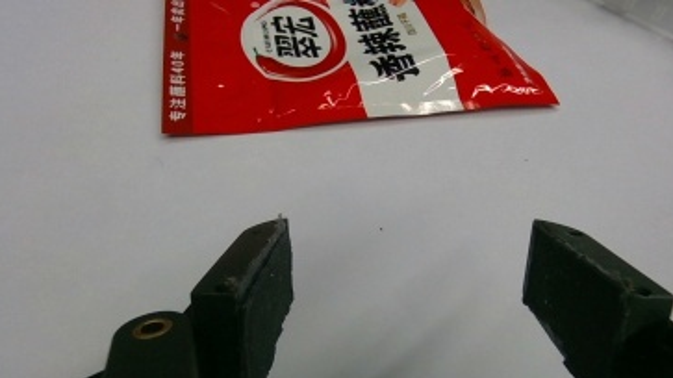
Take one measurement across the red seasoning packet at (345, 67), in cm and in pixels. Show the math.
True size ≈ 21.9 cm
Edges: (164, 67), (531, 67)
Apparent size = 531 - 164 = 367 px
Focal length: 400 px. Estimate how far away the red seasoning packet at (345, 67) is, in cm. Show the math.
Distance from the camera = focal length × true size / apparent size = 400 × 21.9 / 367 = 23.9 cm
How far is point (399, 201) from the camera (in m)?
0.190
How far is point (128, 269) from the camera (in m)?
0.152
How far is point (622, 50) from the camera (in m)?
0.310
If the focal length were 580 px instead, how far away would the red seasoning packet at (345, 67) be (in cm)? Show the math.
Distance from the camera = focal length × true size / apparent size = 580 × 21.9 / 367 = 34.6 cm
